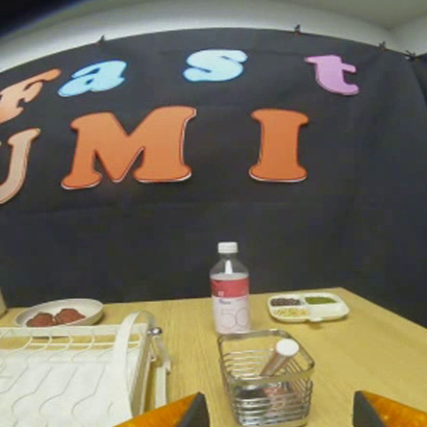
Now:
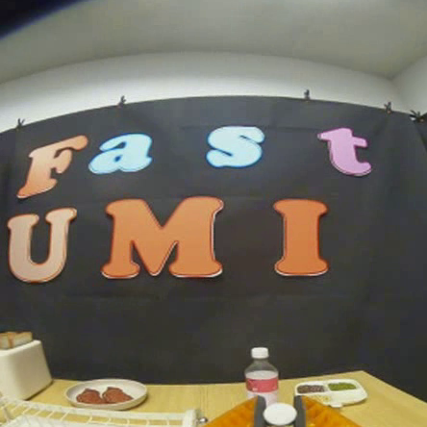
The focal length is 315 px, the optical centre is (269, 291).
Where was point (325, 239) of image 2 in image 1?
[305, 148]
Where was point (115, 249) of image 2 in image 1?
[77, 160]
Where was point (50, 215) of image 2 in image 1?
[12, 138]
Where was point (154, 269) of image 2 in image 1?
[117, 176]
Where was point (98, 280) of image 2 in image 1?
[57, 193]
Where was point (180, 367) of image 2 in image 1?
[142, 285]
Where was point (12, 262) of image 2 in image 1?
out of view
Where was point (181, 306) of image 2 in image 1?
[145, 213]
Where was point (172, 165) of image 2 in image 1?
[146, 82]
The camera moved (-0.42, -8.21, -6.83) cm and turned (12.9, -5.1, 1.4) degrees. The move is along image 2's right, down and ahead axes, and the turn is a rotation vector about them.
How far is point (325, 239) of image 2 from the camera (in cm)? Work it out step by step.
Same point in image 1: (305, 148)
Lens distortion: too large to triangulate
Estimated depth ~ 87.1 cm
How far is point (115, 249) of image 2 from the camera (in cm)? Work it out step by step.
Same point in image 1: (77, 160)
Lens distortion: too large to triangulate
Estimated depth ~ 79.3 cm
